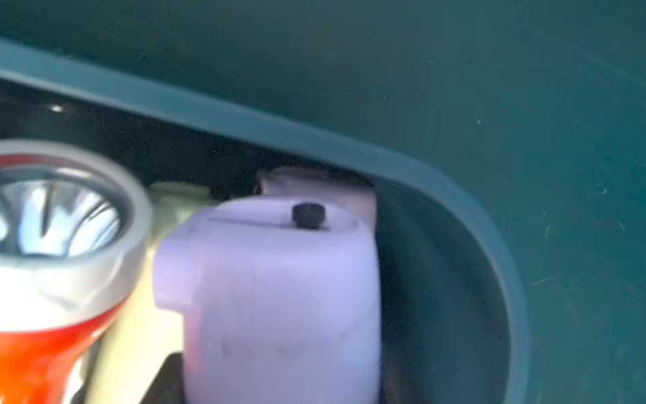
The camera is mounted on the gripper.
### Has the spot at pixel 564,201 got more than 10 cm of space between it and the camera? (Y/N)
Y.

